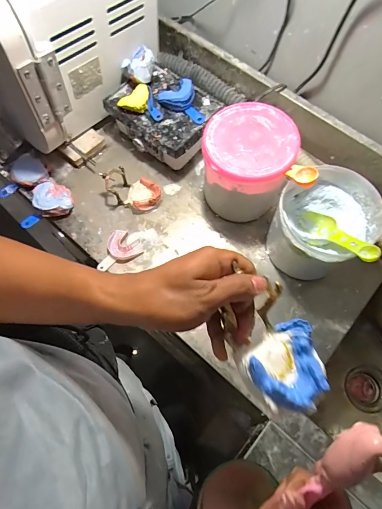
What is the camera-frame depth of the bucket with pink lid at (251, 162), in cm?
61.2
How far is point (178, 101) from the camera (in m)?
0.634
